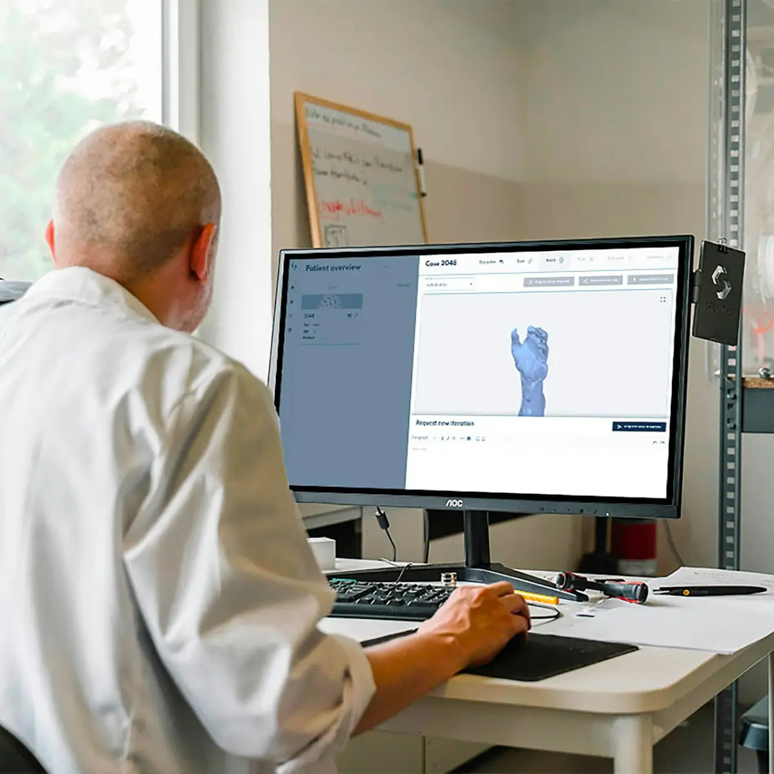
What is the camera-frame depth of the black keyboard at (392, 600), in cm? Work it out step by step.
Opposite edges: (328, 582), (455, 588)
Actual size parallel to the image plane ≈ 14.1 cm
Size in pixels = √((455 − 328)² + (588 − 582)²) = 127 px
Focal length ≈ 1920 px
Depth = focal length × actual size ÷ size in pixels = 1920 × 14.1 ÷ 127 = 213.2 cm
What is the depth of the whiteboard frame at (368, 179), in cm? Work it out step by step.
Opposite edges: (330, 101), (330, 247)
Actual size parallel to the image plane ≈ 25.9 cm
Size in pixels = 247 − 101 = 146 px
Depth = focal length × actual size ÷ size in pixels = 1920 × 25.9 ÷ 146 = 340.6 cm
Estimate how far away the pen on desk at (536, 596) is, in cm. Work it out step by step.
Opposite edges: (515, 593), (559, 600)
Actual size parallel to the image plane ≈ 5.2 cm
Size in pixels = √((559 − 515)² + (600 − 593)²) = 45 px
Depth = focal length × actual size ÷ size in pixels = 1920 × 5.2 ÷ 45 = 221.9 cm
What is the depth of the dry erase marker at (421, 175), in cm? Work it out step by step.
Opposite edges: (419, 147), (423, 197)
Actual size parallel to the image plane ≈ 10.1 cm
Size in pixels = √((423 − 419)² + (197 − 147)²) = 50 px
Depth = focal length × actual size ÷ size in pixels = 1920 × 10.1 ÷ 50 = 387.8 cm
